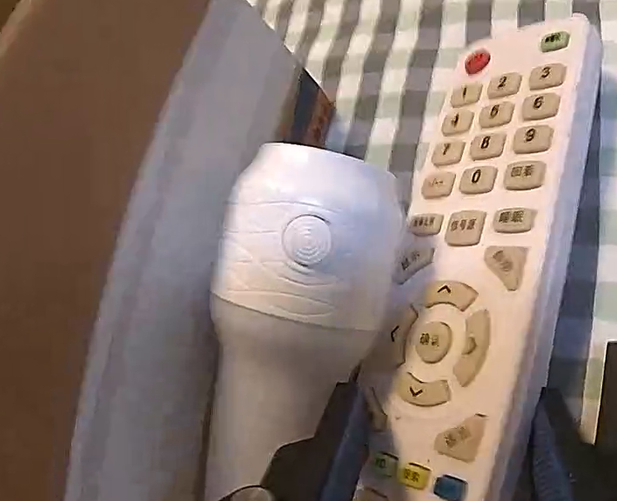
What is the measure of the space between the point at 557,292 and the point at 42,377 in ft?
0.380

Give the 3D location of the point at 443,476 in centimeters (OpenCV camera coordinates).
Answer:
(2.7, 4.8, 10.5)

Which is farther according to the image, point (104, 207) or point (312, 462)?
point (104, 207)

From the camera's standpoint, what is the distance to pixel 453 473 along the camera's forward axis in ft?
0.338

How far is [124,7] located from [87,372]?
8.8 cm

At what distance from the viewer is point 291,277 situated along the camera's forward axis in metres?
0.118

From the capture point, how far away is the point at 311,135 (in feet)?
0.607

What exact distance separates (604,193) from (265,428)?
109 mm

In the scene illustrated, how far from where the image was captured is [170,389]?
135 millimetres

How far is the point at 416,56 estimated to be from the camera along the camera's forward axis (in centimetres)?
18.1

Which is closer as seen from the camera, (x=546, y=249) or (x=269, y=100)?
(x=546, y=249)

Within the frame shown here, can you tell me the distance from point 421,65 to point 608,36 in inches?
2.59

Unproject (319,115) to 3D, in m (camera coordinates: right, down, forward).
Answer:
(0.003, -0.049, 0.190)

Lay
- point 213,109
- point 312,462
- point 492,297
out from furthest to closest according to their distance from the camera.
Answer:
point 213,109
point 492,297
point 312,462

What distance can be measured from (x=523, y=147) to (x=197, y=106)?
0.089 metres

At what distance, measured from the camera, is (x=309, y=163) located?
12.4 cm

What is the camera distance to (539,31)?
13.3 centimetres

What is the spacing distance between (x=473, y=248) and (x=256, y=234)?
0.167 ft

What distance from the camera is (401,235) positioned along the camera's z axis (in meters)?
0.129

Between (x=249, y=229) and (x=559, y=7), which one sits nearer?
(x=249, y=229)

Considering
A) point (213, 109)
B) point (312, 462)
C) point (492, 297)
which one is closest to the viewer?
point (312, 462)

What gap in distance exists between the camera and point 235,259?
12.3cm

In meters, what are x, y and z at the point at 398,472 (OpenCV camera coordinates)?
(0.018, 0.050, 0.113)
